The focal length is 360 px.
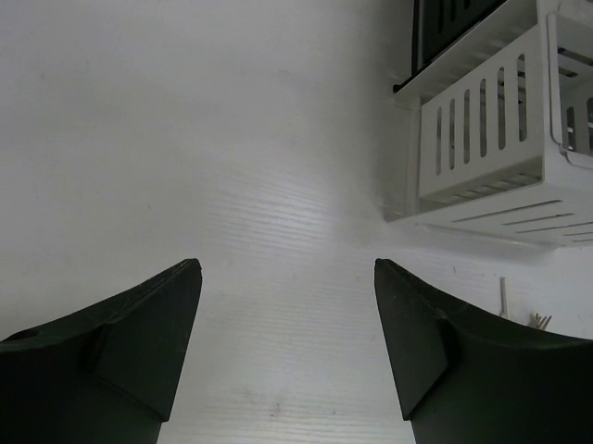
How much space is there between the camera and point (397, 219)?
0.270 metres

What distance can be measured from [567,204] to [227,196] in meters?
0.201

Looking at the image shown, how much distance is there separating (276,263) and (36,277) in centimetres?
14.2

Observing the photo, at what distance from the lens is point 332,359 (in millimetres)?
255

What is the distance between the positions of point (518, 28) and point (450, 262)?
6.74 inches

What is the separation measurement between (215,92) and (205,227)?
94 millimetres

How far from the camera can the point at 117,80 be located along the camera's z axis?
23.1cm

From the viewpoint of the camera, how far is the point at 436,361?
0.081 m

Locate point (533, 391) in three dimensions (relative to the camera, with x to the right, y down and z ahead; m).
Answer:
(0.034, 0.024, 0.053)

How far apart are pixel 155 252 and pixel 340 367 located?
5.88 inches

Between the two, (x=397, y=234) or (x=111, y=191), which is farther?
(x=397, y=234)

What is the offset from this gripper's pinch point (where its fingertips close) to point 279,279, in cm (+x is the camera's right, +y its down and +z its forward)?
(-0.8, 2.0, 10.0)

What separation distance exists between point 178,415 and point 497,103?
26.3 cm

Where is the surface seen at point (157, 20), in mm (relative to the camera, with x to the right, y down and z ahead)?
(-96, -141, 244)

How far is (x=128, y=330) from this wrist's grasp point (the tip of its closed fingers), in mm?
71

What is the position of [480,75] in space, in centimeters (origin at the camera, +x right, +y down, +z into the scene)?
(11.1, -9.4, 22.1)

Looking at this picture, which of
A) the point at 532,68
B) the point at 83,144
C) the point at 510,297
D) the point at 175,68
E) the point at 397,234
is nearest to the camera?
the point at 532,68

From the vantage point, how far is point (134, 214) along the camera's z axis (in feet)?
0.739

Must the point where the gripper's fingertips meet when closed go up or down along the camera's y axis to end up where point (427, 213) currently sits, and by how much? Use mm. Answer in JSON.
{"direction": "up", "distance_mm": 26}

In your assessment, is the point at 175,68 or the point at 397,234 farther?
the point at 397,234

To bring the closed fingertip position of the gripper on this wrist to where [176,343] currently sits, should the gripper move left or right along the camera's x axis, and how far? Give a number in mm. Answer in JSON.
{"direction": "left", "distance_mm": 35}

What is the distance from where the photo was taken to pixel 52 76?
220 millimetres

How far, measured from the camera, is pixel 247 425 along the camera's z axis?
0.761ft

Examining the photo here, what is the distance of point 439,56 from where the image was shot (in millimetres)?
244

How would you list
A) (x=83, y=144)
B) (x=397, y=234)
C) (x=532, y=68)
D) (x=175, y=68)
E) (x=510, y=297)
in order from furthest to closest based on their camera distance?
(x=510, y=297), (x=397, y=234), (x=175, y=68), (x=83, y=144), (x=532, y=68)

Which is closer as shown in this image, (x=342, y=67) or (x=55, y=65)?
(x=55, y=65)

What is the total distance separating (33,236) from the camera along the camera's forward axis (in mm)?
207
